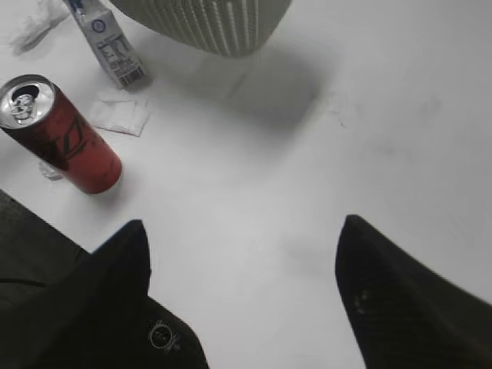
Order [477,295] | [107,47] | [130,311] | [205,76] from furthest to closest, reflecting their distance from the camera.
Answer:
[205,76]
[107,47]
[477,295]
[130,311]

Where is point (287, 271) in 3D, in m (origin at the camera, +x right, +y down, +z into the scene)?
(0.039, 0.098, 0.368)

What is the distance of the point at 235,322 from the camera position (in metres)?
0.35

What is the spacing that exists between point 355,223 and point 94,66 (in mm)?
479

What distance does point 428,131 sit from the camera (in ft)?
1.36

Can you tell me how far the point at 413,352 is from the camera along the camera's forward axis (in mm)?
74

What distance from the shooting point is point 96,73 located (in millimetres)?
496

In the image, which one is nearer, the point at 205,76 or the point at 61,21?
the point at 205,76

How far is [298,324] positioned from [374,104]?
25.5 cm

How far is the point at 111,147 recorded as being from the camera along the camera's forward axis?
44.7 centimetres

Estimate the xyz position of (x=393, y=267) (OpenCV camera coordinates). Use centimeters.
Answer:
(3.4, 2.3, 8.9)

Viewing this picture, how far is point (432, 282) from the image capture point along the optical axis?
3.26 inches

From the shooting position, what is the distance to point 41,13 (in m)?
0.55

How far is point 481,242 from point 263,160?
226 millimetres

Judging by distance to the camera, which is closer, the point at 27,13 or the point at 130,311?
the point at 130,311

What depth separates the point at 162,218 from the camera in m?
0.40

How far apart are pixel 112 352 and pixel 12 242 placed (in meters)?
1.34
